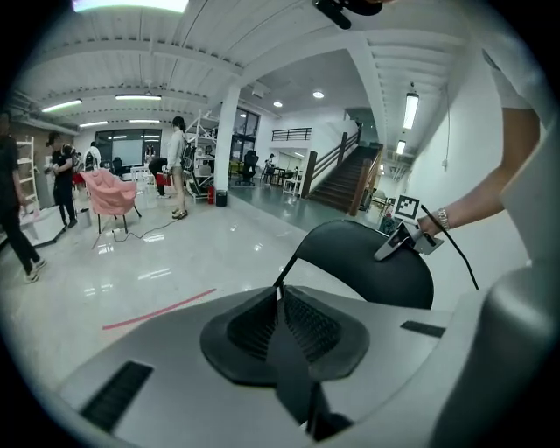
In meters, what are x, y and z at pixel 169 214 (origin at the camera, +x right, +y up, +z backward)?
(-1.975, 0.146, -1.913)

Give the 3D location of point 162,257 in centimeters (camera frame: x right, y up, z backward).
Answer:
(-120.4, -34.9, -104.4)

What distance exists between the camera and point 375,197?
3.73 metres

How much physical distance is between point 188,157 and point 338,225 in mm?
2240

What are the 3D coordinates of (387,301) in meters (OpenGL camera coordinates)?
(0.288, -0.215, -0.274)

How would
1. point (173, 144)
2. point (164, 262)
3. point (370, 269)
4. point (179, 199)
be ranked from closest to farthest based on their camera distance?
point (370, 269), point (164, 262), point (173, 144), point (179, 199)

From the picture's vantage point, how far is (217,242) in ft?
4.96

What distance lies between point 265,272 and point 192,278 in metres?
0.65

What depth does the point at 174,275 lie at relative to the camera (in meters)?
0.92

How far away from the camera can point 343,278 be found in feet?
1.26

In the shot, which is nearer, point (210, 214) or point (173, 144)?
point (173, 144)

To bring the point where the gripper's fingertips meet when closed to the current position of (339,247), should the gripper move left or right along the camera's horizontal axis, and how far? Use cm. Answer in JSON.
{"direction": "right", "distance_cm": 18.2}

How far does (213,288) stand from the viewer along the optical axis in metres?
0.92

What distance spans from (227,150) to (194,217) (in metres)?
1.60

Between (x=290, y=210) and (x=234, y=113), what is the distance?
243.6cm

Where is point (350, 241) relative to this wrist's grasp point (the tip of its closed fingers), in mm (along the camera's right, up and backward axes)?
(214, -8, -289)

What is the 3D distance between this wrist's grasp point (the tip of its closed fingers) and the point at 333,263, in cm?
35.3

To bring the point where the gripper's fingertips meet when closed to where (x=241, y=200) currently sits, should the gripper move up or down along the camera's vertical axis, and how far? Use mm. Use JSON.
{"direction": "up", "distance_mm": 474}

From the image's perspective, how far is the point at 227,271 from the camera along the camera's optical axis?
112.6 cm

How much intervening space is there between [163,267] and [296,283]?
49.21 inches

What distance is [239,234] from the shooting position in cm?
180.5

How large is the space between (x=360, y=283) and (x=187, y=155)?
2.42 m

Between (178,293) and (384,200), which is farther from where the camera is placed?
(384,200)

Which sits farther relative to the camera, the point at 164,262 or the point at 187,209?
the point at 187,209

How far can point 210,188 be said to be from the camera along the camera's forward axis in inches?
105.72

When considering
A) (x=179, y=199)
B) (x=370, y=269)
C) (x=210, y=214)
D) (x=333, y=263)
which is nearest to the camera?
(x=370, y=269)

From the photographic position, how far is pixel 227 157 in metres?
2.61
